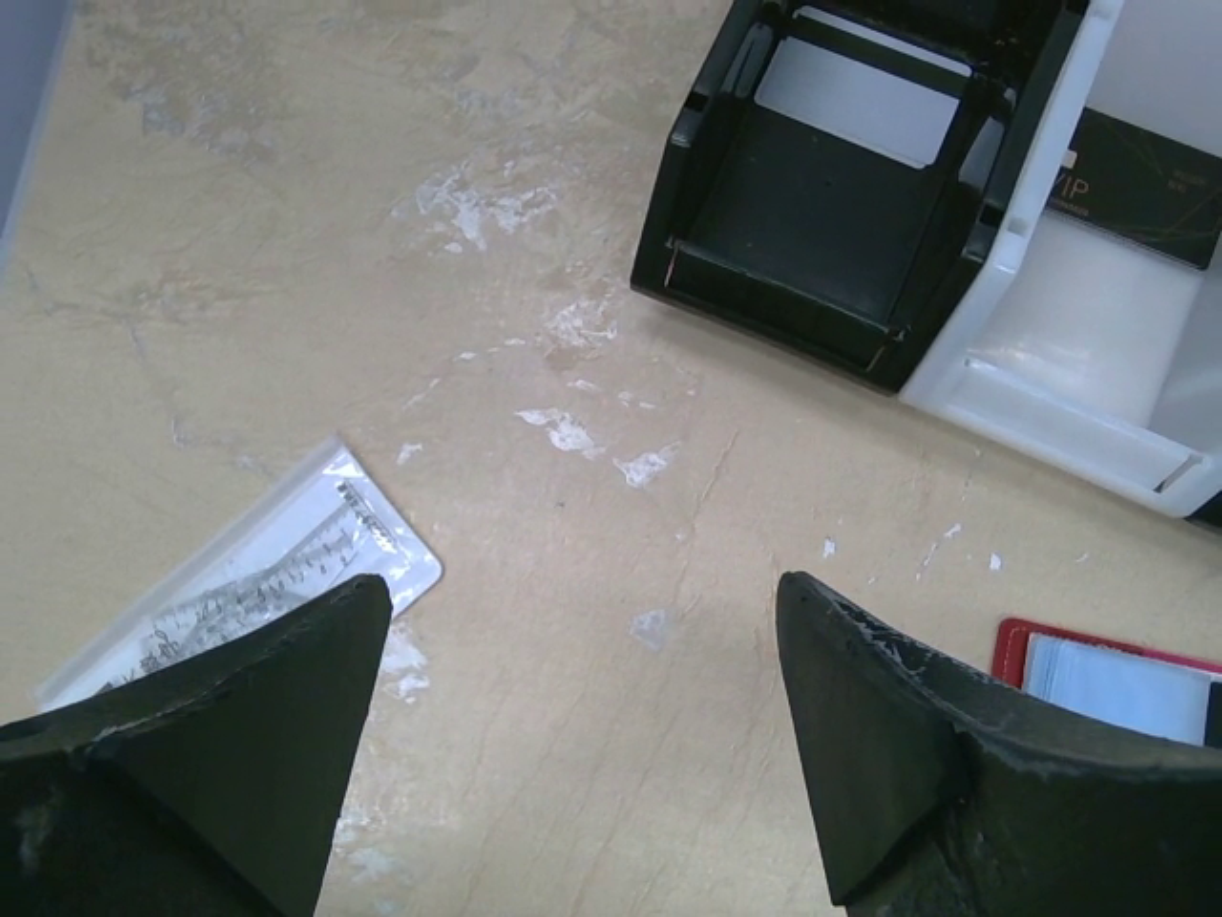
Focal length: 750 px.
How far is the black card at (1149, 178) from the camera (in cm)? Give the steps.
Real span ≈ 5.1 cm
Opposite edges: (1125, 238), (1166, 137)
Span in pixels = sqrt((1166 - 1125)^2 + (238 - 137)^2) = 109 px
Distance = focal length * real span / span in pixels = 750 * 5.1 / 109 = 35.1 cm
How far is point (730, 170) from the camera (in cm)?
34.2
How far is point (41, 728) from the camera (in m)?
0.07
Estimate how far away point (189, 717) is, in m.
0.08
